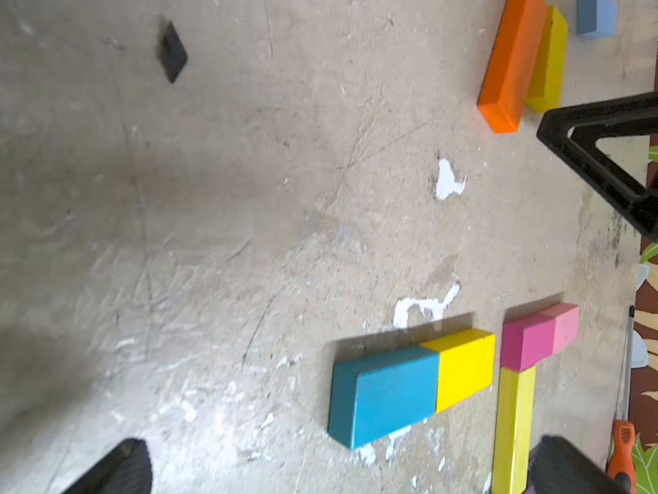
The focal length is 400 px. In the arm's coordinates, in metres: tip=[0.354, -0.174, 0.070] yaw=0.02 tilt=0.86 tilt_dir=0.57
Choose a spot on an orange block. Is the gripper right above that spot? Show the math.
Orange block: at (526, 9)
Going straight down, the gripper lands at: (230, 386)
Error right in the image ≈ 0.189 m
Error up in the image ≈ 0.170 m
Image right, in the arm's axes = (cos(yaw), sin(yaw)) = (cos(0.02), sin(0.02)) = (1.000, 0.020)
Image up, in the arm's axes = (-sin(yaw), cos(yaw)) = (-0.020, 1.000)
Move = error right × image right + error up × image up = 0.189 × (1.000, 0.020) + 0.170 × (-0.020, 1.000) = (0.186, 0.174) m
New position = tip + move = (0.354, -0.174) + (0.186, 0.174) = (0.540, 0.000) m
Distance to move = √(0.186² + 0.174²) = 0.255 m
Lined up (within 0.02 m)? 0.255 ≥ 0.02, so no
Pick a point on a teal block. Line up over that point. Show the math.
Teal block: at (382, 398)
Going straight down, the gripper lands at: (230, 386)
Error right in the image ≈ 0.063 m
Error up in the image ≈ -0.019 m
Image right, in the arm's axes = (cos(yaw), sin(yaw)) = (cos(0.02), sin(0.02)) = (1.000, 0.020)
Image up, in the arm's axes = (-sin(yaw), cos(yaw)) = (-0.020, 1.000)
Move = error right × image right + error up × image up = 0.063 × (1.000, 0.020) + (-0.019) × (-0.020, 1.000) = (0.063, -0.018) m
New position = tip + move = (0.354, -0.174) + (0.063, -0.018) = (0.417, -0.192) m
Distance to move = √(0.063² + (-0.018)²) = 0.066 m
Lined up before the move (within 0.02 m)? 0.066 ≥ 0.02, so no
